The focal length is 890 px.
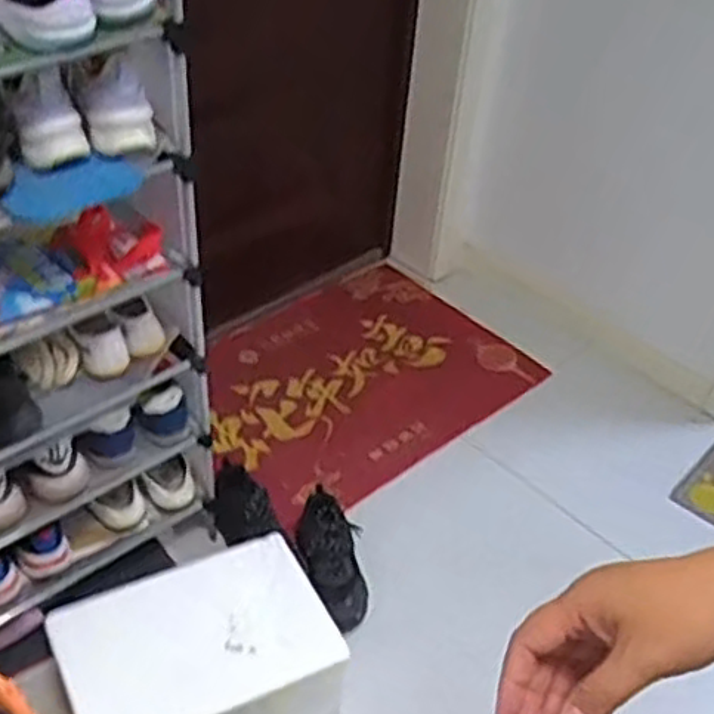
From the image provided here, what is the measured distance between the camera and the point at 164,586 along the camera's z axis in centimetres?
132.3

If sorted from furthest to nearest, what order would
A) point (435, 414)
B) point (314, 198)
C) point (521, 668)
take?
1. point (314, 198)
2. point (435, 414)
3. point (521, 668)

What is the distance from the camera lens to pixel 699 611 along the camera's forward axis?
0.412 m

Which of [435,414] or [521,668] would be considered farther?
[435,414]

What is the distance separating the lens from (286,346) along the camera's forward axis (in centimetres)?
207.7

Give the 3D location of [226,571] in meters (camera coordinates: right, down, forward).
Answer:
(-0.208, 0.341, 1.375)

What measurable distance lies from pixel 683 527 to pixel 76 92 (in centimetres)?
134.7

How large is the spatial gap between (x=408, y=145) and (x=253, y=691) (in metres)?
1.472

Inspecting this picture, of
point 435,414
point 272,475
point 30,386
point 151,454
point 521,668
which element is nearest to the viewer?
point 521,668

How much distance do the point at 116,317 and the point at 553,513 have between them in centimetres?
92.6

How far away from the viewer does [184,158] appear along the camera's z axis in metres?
1.174

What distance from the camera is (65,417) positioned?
1320 millimetres

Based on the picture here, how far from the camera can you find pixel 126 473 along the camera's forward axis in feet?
4.732

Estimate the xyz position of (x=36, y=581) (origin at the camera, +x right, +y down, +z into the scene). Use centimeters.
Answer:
(-54.5, 38.1, 145.0)

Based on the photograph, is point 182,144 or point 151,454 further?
point 151,454

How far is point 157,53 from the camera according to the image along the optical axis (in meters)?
1.072

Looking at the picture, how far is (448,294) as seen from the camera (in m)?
2.406

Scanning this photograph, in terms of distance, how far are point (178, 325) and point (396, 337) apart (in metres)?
0.855

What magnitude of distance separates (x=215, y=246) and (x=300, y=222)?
24.5 cm

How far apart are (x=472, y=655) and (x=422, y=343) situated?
0.856m

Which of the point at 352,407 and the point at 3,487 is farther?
the point at 352,407

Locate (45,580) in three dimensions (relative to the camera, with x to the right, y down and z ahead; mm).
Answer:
(-533, 380, 1456)

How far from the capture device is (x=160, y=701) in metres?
1.245
